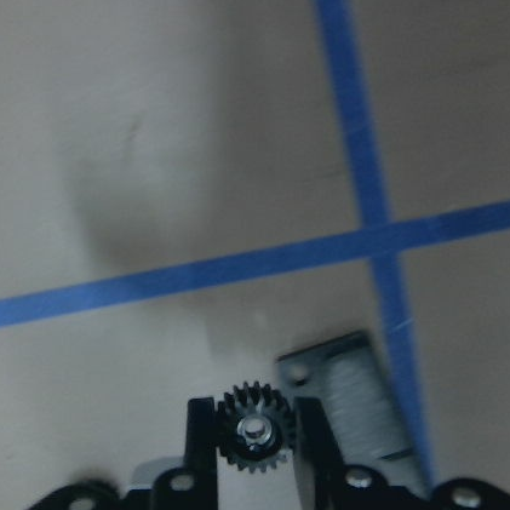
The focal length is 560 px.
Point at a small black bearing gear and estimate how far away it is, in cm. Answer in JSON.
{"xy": [257, 423], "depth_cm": 14.3}
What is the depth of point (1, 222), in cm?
18.3
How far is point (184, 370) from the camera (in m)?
0.193
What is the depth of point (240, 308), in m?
0.189
